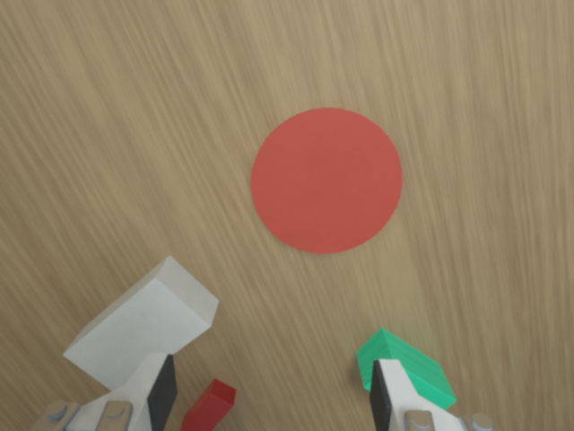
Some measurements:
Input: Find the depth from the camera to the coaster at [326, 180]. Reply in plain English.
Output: 25.1 cm or so.
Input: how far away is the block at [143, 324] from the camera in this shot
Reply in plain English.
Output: 26.4 cm or so.
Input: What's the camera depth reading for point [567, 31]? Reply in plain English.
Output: The depth is 21.8 cm.
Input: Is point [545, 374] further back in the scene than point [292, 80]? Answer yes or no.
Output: yes
